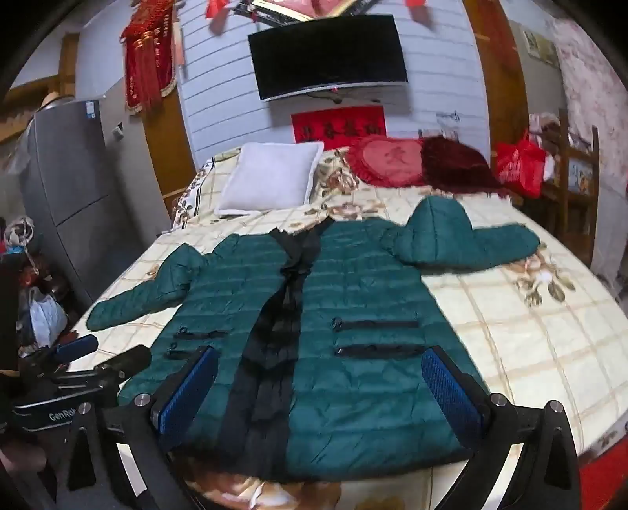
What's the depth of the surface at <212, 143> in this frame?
82.6 cm.
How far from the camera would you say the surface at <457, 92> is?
77.1 cm.
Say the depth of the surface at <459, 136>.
91.5 cm.
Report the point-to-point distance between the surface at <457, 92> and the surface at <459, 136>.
24.4 cm.
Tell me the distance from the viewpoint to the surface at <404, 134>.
96.4 cm.
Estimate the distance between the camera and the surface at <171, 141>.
87.6 cm.
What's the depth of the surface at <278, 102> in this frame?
88.0 cm.
